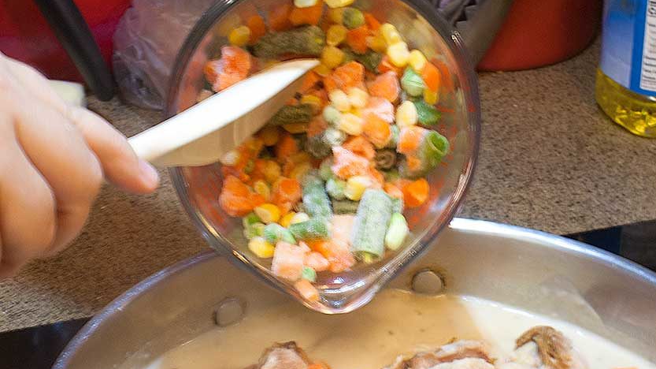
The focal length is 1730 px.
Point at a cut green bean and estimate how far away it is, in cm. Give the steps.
Pixel: (372, 225)
Opposite edges: (365, 261), (377, 190)
Apparent size = √((377 - 365)² + (261 - 190)²) = 72 px
Real size ≈ 2.8 cm
Depth = focal length · real size / apparent size = 1730 · 2.8 / 72 = 67.3 cm
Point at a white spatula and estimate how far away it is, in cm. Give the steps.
Pixel: (220, 117)
Opposite edges: (141, 158), (317, 62)
Apparent size = √((317 - 141)² + (158 - 62)²) = 200 px
Real size ≈ 7.2 cm
Depth = focal length · real size / apparent size = 1730 · 7.2 / 200 = 62.3 cm
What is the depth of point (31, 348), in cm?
71.9
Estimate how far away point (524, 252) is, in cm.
74.1
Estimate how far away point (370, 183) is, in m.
0.665
